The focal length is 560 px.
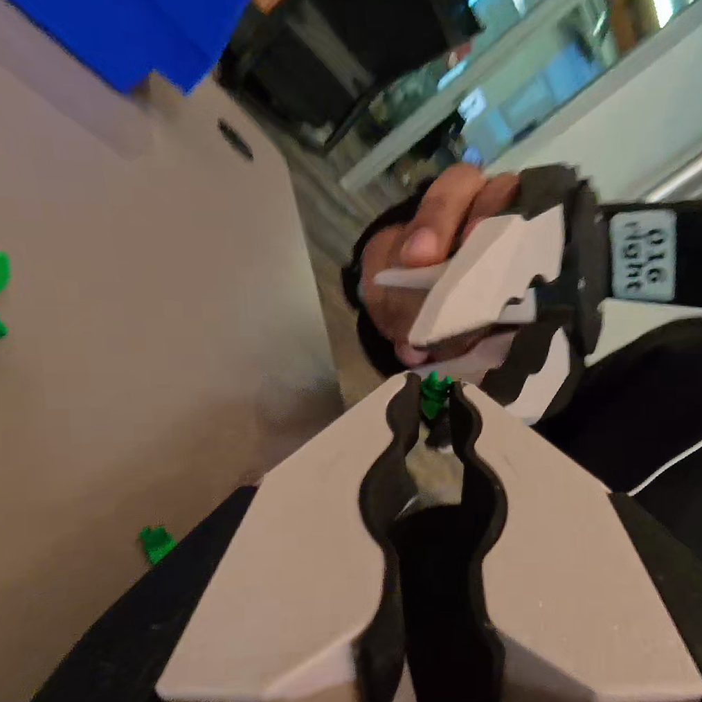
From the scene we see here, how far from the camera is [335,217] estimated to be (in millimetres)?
3457

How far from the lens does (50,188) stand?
259mm

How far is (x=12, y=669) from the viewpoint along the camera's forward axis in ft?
0.43

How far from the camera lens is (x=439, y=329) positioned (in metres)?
0.15

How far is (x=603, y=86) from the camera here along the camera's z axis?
2870 mm

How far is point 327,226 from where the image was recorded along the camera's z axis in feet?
10.57

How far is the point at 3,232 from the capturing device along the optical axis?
22.1 centimetres

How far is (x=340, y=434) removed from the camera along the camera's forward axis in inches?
4.32
